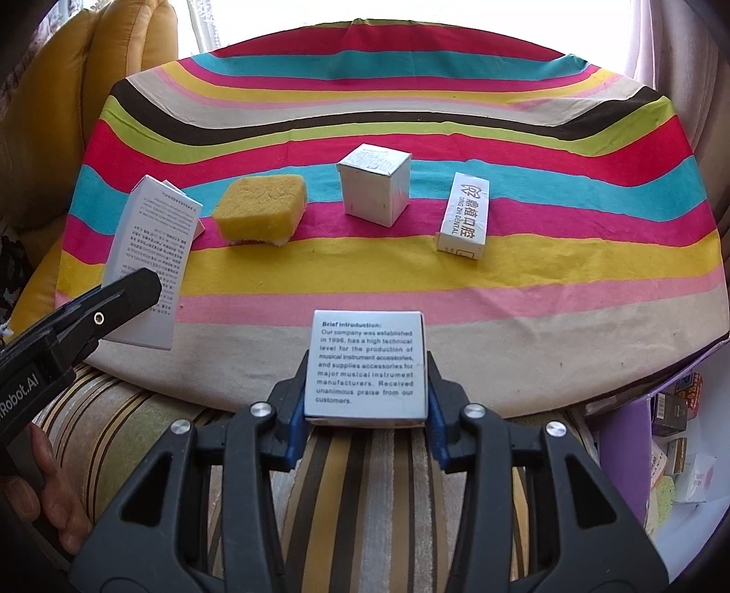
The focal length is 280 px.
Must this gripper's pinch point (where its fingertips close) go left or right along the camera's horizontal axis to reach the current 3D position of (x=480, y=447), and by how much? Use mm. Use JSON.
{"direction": "right", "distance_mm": 28}

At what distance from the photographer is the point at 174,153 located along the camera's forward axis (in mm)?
300

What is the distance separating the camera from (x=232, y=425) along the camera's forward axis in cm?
6.5

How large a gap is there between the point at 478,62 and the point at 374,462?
63.1cm

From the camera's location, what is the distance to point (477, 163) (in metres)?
0.246

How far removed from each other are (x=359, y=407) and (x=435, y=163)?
0.237 meters

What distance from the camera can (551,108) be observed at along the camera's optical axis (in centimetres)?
33.4

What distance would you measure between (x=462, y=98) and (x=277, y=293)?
45.1cm

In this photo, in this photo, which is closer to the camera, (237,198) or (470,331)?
(470,331)

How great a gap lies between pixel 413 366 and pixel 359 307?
7.7 centimetres

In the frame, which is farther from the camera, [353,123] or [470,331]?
[353,123]

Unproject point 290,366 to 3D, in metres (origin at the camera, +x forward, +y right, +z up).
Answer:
(0.141, -0.043, -0.044)

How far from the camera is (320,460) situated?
0.368ft

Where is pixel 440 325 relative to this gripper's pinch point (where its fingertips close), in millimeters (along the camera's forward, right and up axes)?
(21, 38, 13)

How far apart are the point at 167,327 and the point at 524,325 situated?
0.195 meters

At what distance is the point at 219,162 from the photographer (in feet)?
0.946

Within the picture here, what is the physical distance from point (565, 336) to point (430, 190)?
15.3 centimetres

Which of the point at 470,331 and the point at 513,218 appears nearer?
the point at 470,331

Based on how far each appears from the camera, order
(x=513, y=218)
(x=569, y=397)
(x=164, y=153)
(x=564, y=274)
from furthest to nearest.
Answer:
(x=164, y=153)
(x=513, y=218)
(x=564, y=274)
(x=569, y=397)

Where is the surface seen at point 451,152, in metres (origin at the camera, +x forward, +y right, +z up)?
(0.261, 0.085, 0.136)

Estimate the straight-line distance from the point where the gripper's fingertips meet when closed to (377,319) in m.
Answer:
0.040

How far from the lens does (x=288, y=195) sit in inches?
7.08

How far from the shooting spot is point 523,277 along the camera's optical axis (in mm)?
165

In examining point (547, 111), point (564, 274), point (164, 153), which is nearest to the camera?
point (564, 274)

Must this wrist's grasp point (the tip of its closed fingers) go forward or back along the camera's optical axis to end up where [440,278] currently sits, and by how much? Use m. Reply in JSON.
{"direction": "forward", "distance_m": 0.039}

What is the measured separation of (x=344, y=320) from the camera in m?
0.097

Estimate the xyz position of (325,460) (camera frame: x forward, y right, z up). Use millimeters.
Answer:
(113, -21, -84)
